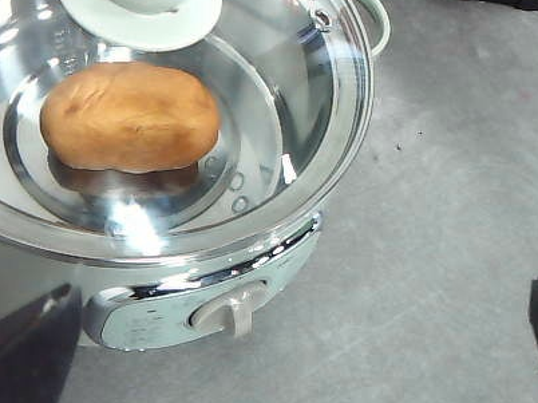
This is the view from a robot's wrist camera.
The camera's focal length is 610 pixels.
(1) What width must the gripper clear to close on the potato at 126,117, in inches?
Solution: approximately 2.4 in
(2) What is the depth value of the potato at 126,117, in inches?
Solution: approximately 12.5 in
